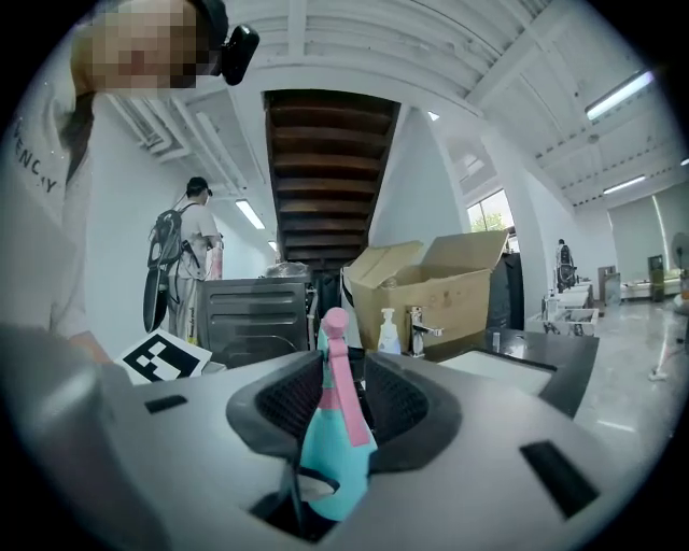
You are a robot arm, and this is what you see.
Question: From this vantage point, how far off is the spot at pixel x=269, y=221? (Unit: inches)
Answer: 134.3 inches, roughly.

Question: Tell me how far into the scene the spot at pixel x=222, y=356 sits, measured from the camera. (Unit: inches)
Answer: Approximately 23.2 inches.

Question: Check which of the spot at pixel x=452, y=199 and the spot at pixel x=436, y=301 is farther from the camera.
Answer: The spot at pixel x=452, y=199 sits farther back.

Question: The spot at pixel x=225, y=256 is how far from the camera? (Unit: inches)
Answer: Estimated at 103.8 inches.

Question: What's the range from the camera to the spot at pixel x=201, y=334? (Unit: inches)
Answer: Its depth is about 22.8 inches.

